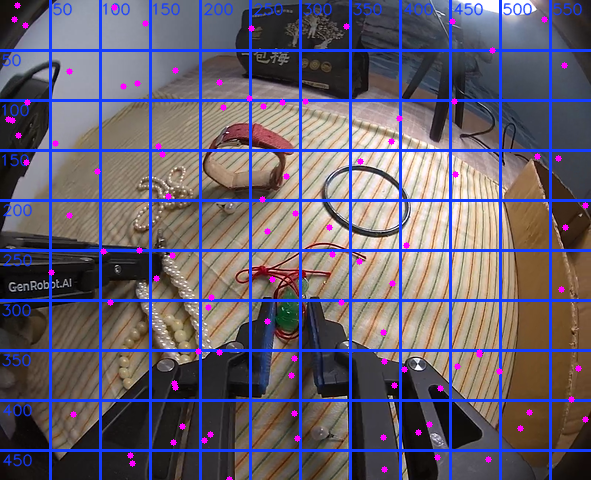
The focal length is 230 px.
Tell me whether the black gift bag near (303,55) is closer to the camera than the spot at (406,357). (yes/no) No.
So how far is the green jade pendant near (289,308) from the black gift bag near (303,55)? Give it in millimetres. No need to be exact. 337
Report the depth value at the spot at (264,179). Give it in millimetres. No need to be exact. 165
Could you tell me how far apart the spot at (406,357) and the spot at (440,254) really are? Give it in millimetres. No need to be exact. 76
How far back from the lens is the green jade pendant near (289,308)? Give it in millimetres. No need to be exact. 121
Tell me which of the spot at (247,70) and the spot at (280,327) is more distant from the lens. spot at (247,70)
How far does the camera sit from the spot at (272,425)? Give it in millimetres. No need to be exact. 89
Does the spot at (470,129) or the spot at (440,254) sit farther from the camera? spot at (470,129)
